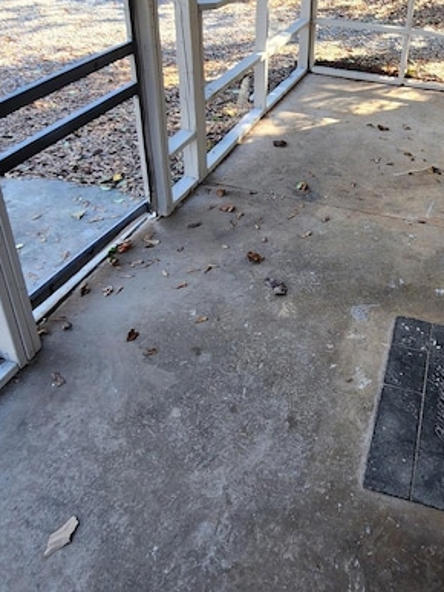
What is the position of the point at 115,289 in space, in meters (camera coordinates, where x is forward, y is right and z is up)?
(2.81, -0.49, 0.06)

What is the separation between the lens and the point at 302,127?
4106 millimetres

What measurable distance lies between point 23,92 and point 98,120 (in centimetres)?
63

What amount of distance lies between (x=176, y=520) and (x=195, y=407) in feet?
1.34

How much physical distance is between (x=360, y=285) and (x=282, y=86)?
2.65 m

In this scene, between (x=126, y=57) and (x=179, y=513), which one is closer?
(x=179, y=513)

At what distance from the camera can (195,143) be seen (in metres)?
3.33

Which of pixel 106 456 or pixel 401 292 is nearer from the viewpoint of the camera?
pixel 106 456

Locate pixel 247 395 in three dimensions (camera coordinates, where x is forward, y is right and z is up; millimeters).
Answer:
(2310, 118, -360)

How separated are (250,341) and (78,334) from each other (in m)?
0.75

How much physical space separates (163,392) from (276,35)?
10.1 feet

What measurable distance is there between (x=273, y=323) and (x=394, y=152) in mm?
1901

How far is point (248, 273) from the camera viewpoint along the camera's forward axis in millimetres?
2831

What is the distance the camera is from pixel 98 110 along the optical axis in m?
2.49

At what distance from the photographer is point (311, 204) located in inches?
129

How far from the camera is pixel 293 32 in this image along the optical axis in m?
4.48

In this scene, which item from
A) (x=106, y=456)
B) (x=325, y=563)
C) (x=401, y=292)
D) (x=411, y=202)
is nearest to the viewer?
(x=325, y=563)

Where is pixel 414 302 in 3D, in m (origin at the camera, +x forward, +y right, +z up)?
(2.60, 0.93, -0.02)

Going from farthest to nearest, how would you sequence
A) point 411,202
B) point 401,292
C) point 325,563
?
point 411,202 → point 401,292 → point 325,563

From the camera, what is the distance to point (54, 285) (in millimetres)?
2748

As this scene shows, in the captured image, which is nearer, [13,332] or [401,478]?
[401,478]

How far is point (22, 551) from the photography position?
6.54 feet

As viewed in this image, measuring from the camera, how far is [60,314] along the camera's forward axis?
8.92ft
